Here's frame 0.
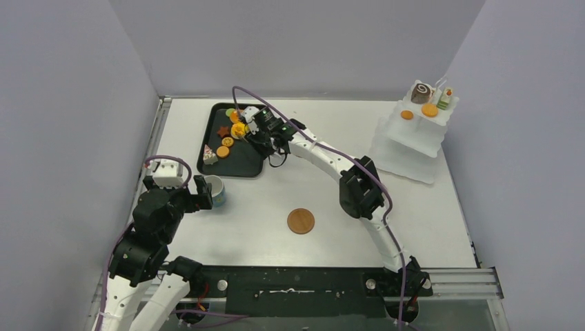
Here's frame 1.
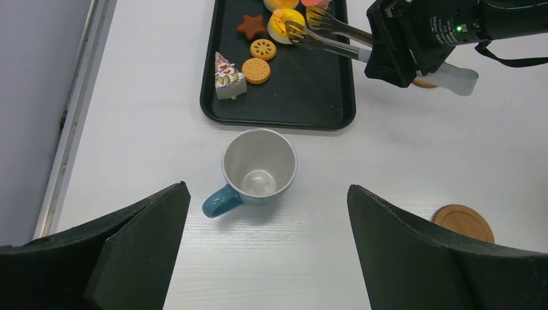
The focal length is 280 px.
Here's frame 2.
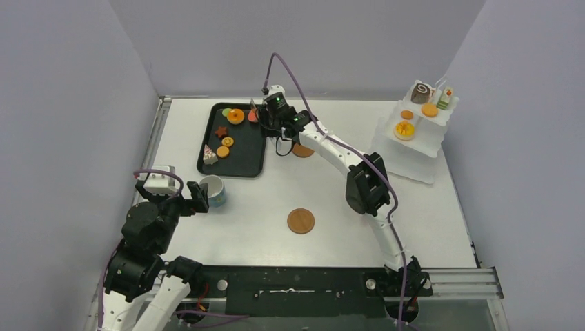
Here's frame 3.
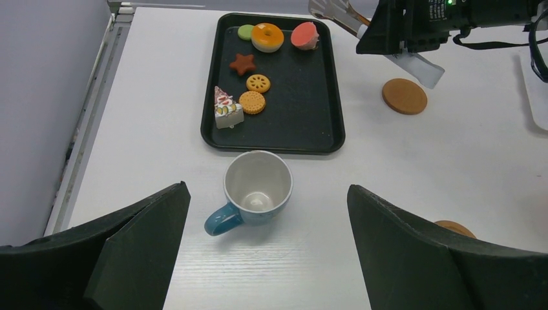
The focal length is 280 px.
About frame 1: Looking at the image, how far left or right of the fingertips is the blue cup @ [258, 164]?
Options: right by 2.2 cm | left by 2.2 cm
left by 2.2 cm
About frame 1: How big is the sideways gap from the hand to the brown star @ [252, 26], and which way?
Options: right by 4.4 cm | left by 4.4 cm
left by 4.4 cm
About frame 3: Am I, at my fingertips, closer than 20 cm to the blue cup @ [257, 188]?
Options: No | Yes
No
